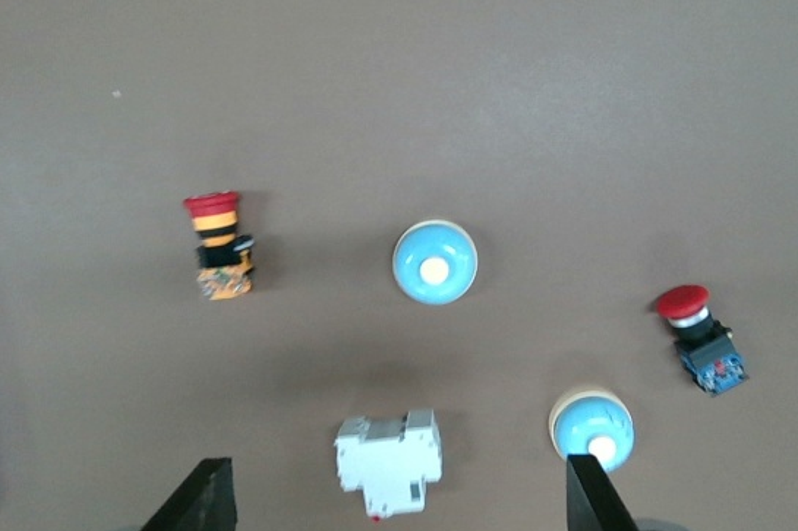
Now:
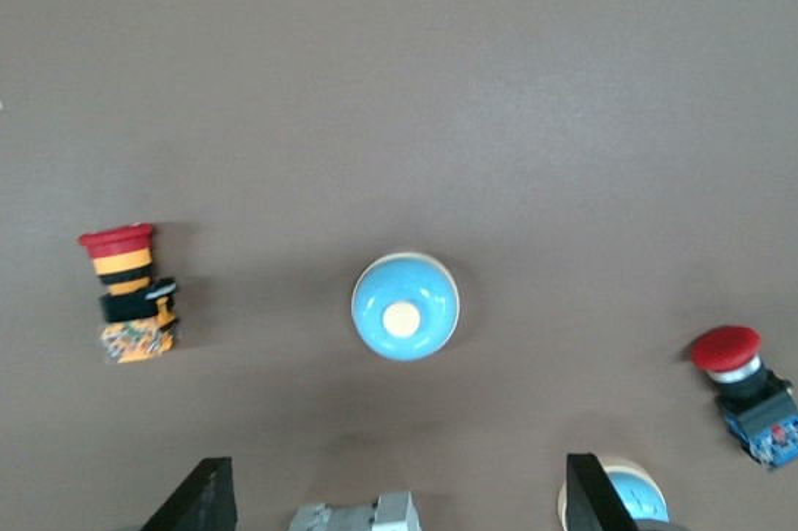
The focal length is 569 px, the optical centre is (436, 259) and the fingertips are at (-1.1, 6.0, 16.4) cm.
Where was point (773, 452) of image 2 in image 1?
[715, 382]
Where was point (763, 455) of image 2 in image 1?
[707, 384]
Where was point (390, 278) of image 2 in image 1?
[424, 240]
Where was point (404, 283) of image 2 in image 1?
[435, 243]
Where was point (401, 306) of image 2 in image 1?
[433, 262]
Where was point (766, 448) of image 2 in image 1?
[710, 378]
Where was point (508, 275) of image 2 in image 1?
[516, 240]
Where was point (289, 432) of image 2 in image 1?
[339, 358]
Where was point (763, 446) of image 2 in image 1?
[707, 377]
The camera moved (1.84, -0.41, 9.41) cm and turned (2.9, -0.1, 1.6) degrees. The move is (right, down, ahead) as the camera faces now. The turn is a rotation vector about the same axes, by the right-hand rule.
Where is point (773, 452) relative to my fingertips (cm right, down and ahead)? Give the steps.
In image 1: (715, 382)
Lens distortion: small
Corrected for the turn = (715, 382) rotated by (-2.9, 0.1, -1.6) degrees = (723, 405)
Disparity in x = 723 - 773 = -50 px
Pixels from centre = 723 - 436 = 287 px
Depth = (focal length * move right - pixels from centre * move ahead) / disparity = (569 * 1.84 - 287 * 9.41) / (-50) = (1046.96 - 2700.67) / (-50) = -1653.71 / (-50) = 33.1 cm
Right of the camera: about 19.9 cm
Down from the camera: about 11.4 cm
From the fingertips = (right, down, depth) - fingertips = (19.9, 11.4, 33.1) - (-1.1, 6.0, 16.4) = (21.0, 5.4, 16.7) cm
If I closed now, would that point be between the fingertips? no
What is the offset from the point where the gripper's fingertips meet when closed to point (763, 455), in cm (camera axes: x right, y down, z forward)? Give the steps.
In image 1: (707, 384)
Lens distortion: small
Corrected for the turn = (707, 384) rotated by (-2.9, 0.1, -1.6) degrees = (715, 407)
Disparity in x = 715 - 763 = -48 px
Pixels from centre = 715 - 436 = 279 px
Depth = (focal length * move right - pixels from centre * move ahead) / disparity = (569 * 1.84 - 279 * 9.41) / (-48) = (1046.96 - 2625.39) / (-48) = -1578.43 / (-48) = 32.9 cm
Right of the camera: about 19.2 cm
Down from the camera: about 11.5 cm
From the fingertips = (right, down, depth) - fingertips = (19.2, 11.5, 32.9) - (-1.1, 6.0, 16.4) = (20.3, 5.5, 16.5) cm
If I closed now, would that point be between the fingertips? no
